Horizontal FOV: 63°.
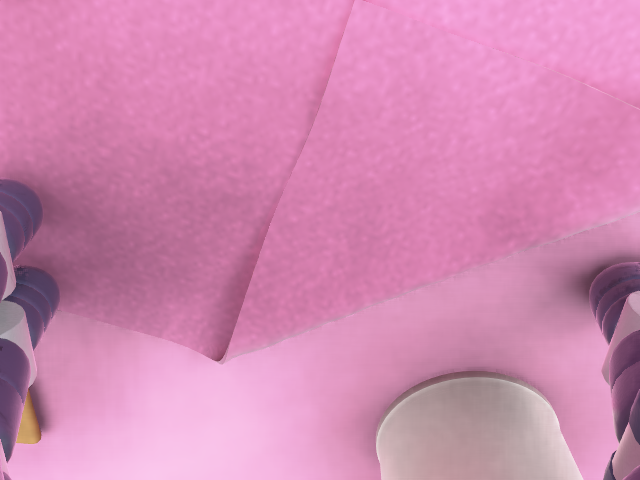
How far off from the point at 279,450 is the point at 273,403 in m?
0.02

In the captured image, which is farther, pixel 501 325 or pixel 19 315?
pixel 501 325

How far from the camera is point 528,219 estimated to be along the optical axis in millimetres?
117

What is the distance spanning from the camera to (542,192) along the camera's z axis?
11.5 cm

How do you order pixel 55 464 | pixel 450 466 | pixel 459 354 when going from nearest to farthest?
pixel 450 466 < pixel 459 354 < pixel 55 464

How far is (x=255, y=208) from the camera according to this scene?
125 mm

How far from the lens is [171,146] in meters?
0.12

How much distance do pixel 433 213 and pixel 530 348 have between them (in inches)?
2.12

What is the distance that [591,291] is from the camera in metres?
0.13

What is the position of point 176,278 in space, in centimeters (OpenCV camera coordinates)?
(-3.8, 1.0, 13.6)

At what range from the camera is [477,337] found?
0.14 metres

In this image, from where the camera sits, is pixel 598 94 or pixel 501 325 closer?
pixel 598 94

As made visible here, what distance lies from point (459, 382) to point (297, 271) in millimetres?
59

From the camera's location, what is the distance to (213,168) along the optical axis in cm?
12.0

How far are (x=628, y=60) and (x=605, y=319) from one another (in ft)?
0.18

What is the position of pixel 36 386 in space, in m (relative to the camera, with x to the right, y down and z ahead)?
(-0.086, 0.044, 0.157)

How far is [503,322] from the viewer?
0.14 metres

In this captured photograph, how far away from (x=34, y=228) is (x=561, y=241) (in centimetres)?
12.5

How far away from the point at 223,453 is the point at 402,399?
6.3cm

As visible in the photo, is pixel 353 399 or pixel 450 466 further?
pixel 353 399

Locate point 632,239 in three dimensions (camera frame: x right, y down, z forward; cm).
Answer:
(7.7, 0.0, 12.7)

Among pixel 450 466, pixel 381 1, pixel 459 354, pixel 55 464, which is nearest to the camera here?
pixel 381 1

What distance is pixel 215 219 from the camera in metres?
0.13
